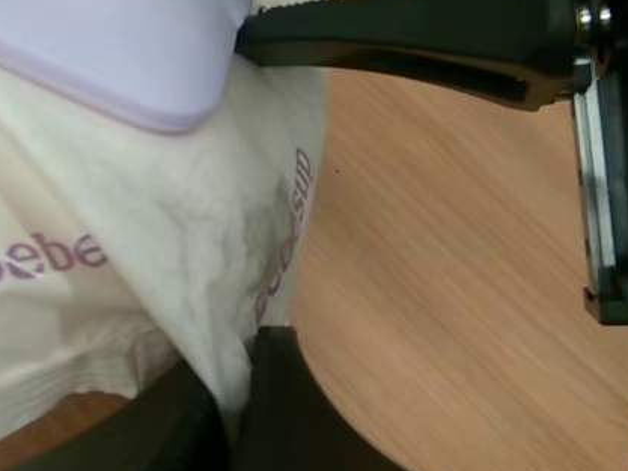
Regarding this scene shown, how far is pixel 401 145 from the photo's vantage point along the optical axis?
0.273m

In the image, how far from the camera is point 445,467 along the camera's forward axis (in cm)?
19.5

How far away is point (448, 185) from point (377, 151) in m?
0.040

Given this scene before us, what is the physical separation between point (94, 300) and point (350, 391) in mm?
100

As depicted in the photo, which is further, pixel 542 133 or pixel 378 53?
pixel 542 133

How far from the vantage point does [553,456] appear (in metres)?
0.221

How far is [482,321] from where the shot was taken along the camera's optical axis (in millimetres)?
239

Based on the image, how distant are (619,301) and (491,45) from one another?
0.057 metres

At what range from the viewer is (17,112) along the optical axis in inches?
3.81

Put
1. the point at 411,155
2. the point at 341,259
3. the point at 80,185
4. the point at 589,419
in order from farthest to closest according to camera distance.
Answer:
the point at 411,155 → the point at 589,419 → the point at 341,259 → the point at 80,185

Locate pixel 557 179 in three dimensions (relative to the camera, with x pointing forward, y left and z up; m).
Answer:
(0.330, -0.139, 0.032)

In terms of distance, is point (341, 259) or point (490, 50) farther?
point (341, 259)

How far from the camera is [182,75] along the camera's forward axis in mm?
110

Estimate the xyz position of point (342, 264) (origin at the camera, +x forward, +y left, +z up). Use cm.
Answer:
(21.7, -1.1, -1.0)

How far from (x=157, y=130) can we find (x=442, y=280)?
6.31 inches

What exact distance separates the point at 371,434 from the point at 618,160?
0.372 feet

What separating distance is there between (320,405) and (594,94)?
0.268 feet

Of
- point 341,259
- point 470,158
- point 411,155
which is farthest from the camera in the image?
point 470,158

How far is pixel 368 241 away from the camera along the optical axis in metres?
0.230

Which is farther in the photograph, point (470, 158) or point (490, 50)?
point (470, 158)

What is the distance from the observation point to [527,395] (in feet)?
0.756

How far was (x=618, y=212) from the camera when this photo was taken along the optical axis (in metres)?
0.116

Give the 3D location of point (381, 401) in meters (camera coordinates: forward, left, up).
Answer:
(0.195, -0.022, -0.054)
